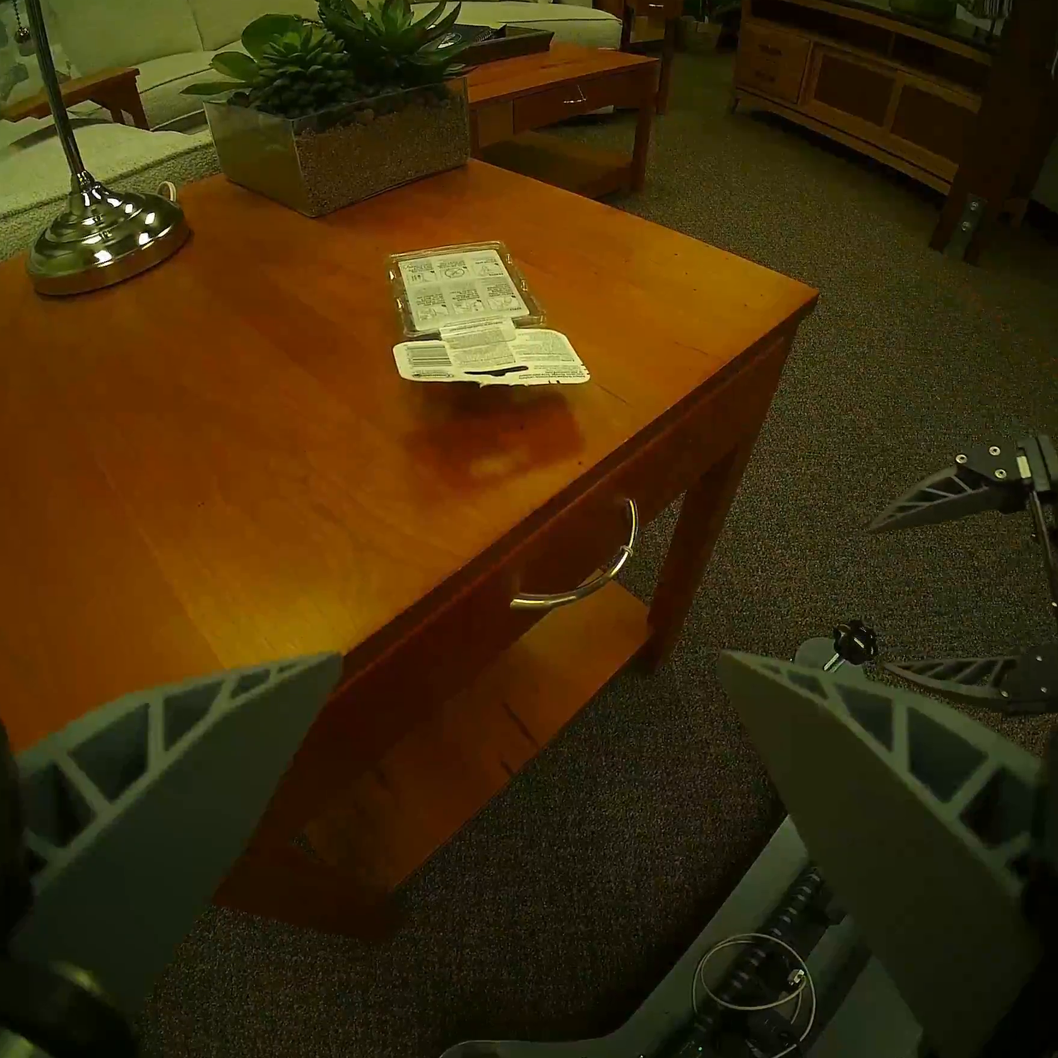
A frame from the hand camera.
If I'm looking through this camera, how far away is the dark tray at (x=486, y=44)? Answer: 163.0 cm
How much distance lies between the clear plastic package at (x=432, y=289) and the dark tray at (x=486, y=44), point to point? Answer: 179.6 cm
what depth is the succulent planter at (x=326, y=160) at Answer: 49.1 cm
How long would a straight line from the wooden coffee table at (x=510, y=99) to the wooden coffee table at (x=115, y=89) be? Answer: 107.1 cm
